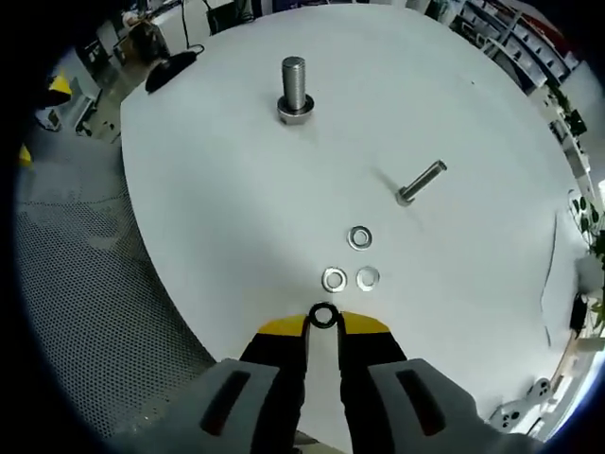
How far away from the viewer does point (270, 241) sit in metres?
0.15

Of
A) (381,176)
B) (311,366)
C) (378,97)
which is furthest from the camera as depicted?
(378,97)

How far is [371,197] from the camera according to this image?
165 millimetres

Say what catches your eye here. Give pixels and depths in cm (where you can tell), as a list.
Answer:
- white table (236, 208): 15.9 cm
- thinner bolt (421, 182): 13.0 cm
- thick threaded stud (294, 87): 13.8 cm
- dark washer (313, 316)

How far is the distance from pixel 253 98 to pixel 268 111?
0.03 meters

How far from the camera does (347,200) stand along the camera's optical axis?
6.43 inches

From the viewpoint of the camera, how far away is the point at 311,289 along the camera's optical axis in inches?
5.78

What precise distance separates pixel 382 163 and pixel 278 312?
0.16m

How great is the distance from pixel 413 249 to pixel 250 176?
0.15m

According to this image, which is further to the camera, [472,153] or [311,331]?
[472,153]

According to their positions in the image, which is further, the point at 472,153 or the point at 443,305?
the point at 472,153

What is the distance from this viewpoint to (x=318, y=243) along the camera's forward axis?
15.5 centimetres

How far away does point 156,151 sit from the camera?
0.17m

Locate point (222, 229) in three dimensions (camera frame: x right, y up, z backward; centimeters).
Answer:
(-7.7, -0.2, -15.5)

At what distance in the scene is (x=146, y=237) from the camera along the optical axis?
0.15 metres

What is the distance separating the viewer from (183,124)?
182 millimetres

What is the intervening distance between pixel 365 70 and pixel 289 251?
25.9cm

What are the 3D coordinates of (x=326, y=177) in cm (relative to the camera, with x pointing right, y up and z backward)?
(1.1, 4.2, -16.7)
